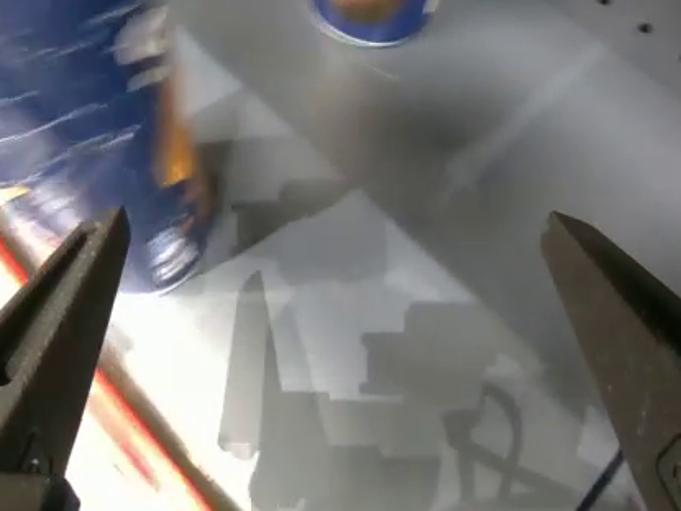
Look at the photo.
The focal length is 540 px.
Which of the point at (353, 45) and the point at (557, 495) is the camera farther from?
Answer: The point at (353, 45)
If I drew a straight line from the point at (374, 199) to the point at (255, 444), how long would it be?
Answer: 117 millimeters
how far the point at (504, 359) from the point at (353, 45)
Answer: 174 millimeters
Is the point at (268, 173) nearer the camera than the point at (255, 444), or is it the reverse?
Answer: The point at (255, 444)
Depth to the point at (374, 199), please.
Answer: 247 millimeters
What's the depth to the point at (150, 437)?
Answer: 200 millimeters
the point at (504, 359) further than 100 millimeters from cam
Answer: Yep
